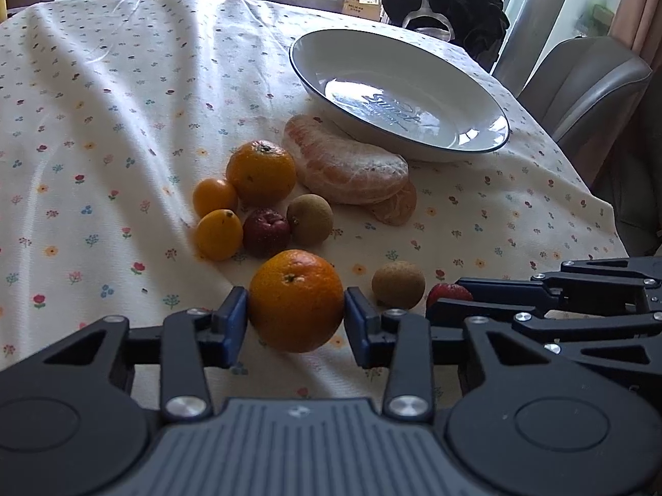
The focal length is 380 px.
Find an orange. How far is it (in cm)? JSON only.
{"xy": [295, 292], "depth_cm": 12.9}
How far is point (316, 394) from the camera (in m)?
0.151
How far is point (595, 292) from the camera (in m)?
0.141
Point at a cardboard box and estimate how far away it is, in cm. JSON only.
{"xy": [362, 0], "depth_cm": 220.1}
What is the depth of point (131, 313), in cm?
16.1
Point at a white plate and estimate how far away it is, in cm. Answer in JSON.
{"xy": [391, 94], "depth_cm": 35.5}
